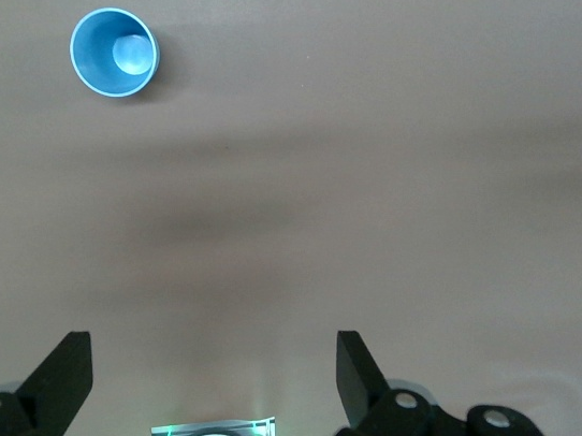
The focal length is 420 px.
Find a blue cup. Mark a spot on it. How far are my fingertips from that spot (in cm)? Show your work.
Where the fingertips would meet: at (215, 340), depth ≈ 16.4 cm
Blue cup: at (115, 49), depth ≈ 47.2 cm
Forward = object depth - fingertip depth = 47.2 - 16.4 = 30.8 cm
Right of the fingertips ≈ -13.3 cm
Down from the fingertips ≈ -21.4 cm
Total distance = √(forward² + right² + down²) = √(30.8² + (-13.3)² + (-21.4)²) = 39.8 cm
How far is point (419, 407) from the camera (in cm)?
10.0
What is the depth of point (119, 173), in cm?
51.7
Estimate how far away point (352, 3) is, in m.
0.47
